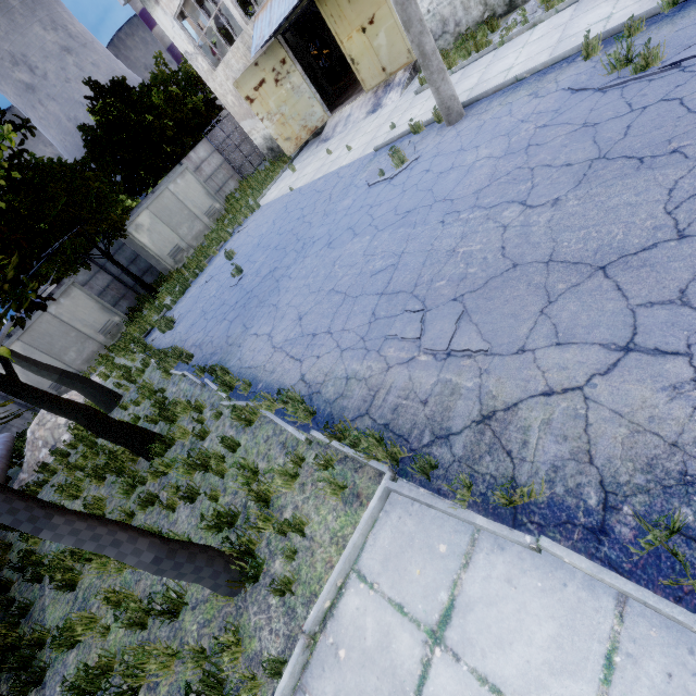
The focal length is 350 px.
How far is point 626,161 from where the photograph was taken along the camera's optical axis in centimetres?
447

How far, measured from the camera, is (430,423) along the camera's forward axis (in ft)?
12.9

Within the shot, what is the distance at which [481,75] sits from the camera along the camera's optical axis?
9516 mm

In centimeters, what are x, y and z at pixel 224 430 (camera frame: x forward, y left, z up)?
(657, 233, -155)

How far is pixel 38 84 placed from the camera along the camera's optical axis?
65.5 metres

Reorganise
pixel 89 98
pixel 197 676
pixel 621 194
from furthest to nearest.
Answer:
pixel 89 98 > pixel 621 194 > pixel 197 676

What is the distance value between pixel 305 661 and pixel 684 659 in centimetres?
284

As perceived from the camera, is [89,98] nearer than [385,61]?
No

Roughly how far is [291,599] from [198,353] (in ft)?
25.3

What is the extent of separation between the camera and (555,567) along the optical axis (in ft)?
8.38

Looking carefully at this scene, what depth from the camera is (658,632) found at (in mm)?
2092

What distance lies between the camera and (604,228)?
407 centimetres

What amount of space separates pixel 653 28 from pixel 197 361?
38.1ft

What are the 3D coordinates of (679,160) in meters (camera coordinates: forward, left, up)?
(4.00, -3.81, 2.16)

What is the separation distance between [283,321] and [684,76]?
7473 millimetres

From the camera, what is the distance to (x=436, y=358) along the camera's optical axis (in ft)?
14.6

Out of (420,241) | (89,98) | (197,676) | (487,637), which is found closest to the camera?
(487,637)

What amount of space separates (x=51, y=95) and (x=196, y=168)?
237 ft

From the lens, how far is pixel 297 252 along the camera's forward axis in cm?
998

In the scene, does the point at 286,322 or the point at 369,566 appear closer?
the point at 369,566

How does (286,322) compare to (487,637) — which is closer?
(487,637)

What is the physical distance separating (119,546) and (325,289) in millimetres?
5492

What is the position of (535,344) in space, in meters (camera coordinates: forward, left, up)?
(3.72, -2.00, 0.04)
